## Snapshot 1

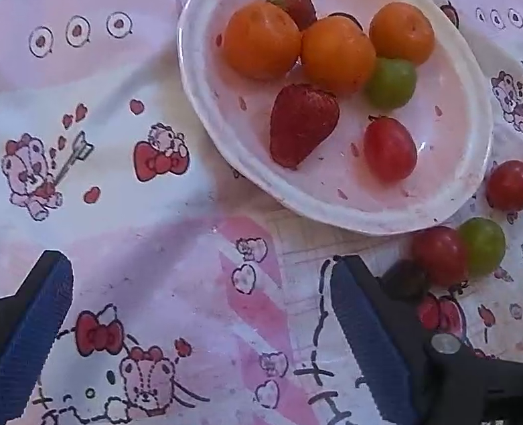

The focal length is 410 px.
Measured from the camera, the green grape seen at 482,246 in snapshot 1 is 8.0 inches away.
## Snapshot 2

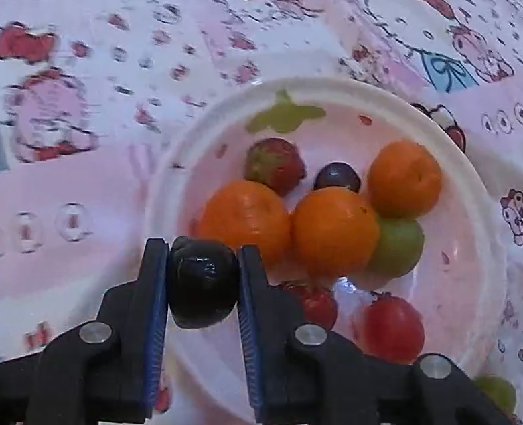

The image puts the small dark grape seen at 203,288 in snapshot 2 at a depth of 4.4 inches.
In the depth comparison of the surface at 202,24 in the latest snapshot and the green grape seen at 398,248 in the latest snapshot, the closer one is the green grape seen at 398,248 in the latest snapshot.
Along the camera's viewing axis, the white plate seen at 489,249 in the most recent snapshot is 8.5 inches out.
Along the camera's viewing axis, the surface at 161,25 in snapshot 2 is 9.3 inches out.
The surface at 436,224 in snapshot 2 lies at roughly 9.3 inches from the camera.
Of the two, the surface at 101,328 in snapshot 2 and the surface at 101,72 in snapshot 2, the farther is the surface at 101,72 in snapshot 2.
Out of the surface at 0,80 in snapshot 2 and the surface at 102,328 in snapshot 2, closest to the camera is the surface at 102,328 in snapshot 2.
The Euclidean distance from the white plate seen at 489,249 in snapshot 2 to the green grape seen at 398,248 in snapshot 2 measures 2.6 inches.
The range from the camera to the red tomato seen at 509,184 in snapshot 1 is 8.7 inches.
